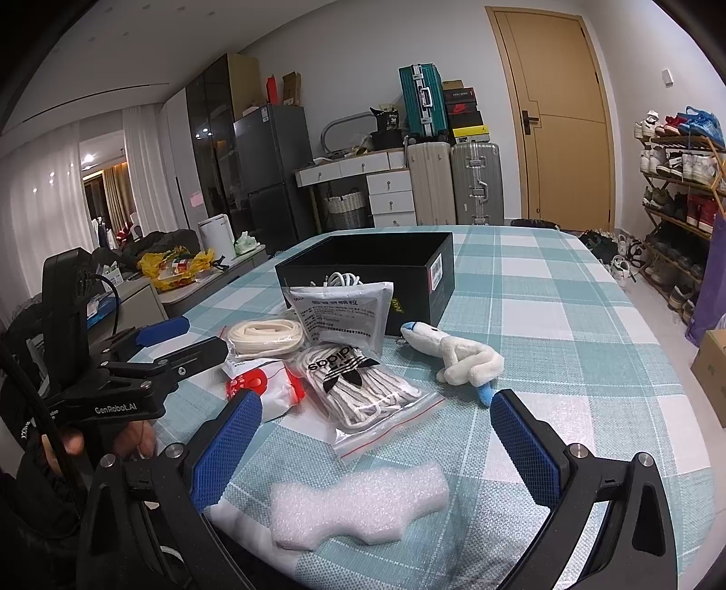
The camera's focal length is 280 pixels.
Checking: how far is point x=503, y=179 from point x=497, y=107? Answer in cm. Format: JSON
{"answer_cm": 64}
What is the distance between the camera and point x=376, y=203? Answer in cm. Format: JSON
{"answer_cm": 203}
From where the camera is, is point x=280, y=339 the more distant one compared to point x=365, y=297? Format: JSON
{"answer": true}
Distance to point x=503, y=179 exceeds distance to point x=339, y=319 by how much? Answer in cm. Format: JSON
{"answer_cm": 176}
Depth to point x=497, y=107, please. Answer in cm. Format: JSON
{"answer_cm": 165}
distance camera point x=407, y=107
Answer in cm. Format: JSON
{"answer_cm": 158}
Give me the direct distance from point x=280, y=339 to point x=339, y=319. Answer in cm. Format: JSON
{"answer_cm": 7}
